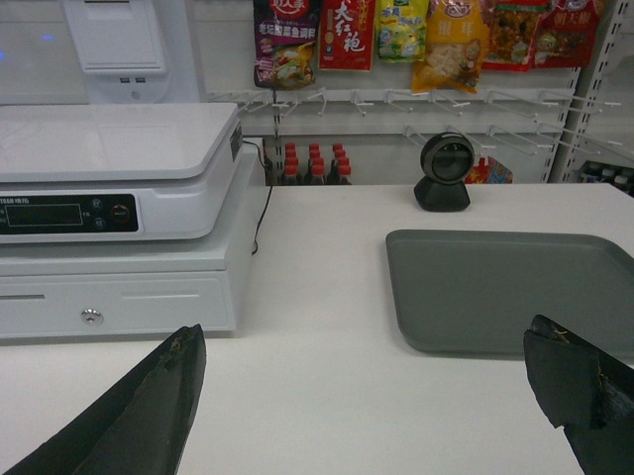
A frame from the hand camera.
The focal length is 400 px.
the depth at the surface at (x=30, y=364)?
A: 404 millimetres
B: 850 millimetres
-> A
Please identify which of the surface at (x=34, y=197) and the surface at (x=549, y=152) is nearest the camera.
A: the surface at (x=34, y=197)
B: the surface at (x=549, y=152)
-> A
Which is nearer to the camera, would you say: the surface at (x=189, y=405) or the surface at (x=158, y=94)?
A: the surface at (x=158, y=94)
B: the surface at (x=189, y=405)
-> B
